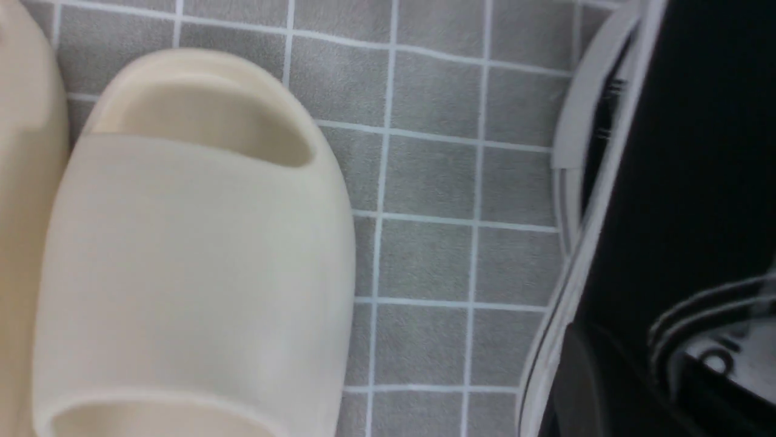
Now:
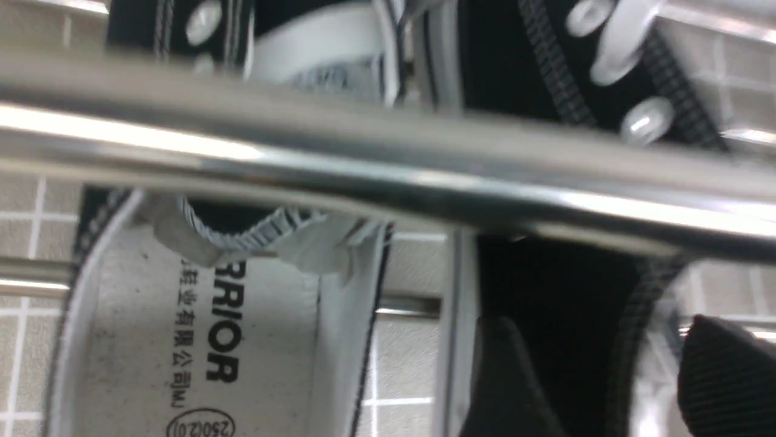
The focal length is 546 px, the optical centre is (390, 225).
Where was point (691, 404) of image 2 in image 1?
on the gripper
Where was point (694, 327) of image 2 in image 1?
on the gripper
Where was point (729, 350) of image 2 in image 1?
on the gripper
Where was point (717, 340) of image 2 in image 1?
on the gripper
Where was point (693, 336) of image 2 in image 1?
on the gripper
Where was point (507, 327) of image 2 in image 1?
on the gripper
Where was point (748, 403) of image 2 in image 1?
on the gripper
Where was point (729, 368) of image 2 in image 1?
on the gripper
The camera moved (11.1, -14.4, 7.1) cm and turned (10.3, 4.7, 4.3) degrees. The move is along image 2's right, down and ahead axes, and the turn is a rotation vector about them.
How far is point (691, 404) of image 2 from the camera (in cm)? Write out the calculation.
Match in image 1: it moves with the camera, so can't triangulate
Estimated depth ≈ 10.9 cm
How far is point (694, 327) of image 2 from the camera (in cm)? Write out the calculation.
Match in image 1: it moves with the camera, so can't triangulate
Estimated depth ≈ 11.1 cm
